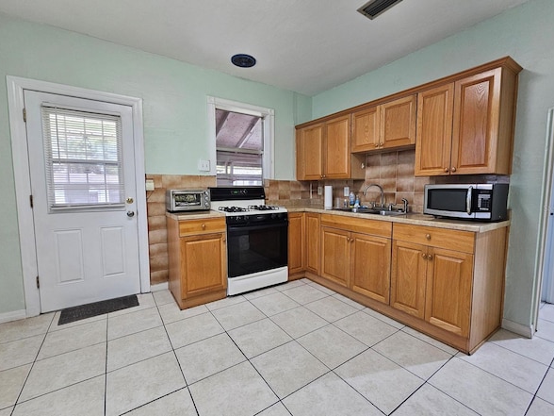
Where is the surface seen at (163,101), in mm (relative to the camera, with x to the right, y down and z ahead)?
(-1280, -1202, 2822)

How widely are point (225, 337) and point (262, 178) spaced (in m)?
2.24

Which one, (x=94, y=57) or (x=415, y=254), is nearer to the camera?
(x=415, y=254)

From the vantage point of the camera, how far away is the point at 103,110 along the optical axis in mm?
2529

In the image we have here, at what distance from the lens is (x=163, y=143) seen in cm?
285

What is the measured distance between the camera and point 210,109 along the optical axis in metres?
3.08

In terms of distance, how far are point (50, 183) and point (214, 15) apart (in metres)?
2.13

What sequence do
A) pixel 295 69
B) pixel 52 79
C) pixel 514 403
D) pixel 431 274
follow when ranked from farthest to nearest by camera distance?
pixel 295 69, pixel 52 79, pixel 431 274, pixel 514 403

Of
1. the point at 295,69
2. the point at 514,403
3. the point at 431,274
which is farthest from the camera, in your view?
the point at 295,69

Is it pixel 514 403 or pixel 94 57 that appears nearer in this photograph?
pixel 514 403

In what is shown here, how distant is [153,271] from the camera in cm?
288

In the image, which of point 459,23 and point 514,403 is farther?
point 459,23

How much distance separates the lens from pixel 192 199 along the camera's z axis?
2.77 metres

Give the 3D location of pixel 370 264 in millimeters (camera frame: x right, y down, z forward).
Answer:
(917, 553, 2419)

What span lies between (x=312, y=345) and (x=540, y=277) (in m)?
1.91

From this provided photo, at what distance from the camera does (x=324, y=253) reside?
2.96 meters

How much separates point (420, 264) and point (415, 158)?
984mm

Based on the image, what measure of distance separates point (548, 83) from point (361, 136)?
1.48 meters

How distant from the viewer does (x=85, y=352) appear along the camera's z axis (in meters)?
1.84

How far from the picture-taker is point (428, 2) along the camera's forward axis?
1912 millimetres

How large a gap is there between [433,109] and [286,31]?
1.51 metres

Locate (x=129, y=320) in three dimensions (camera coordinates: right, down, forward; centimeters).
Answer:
(-134, 102, 228)

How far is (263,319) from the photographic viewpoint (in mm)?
2281
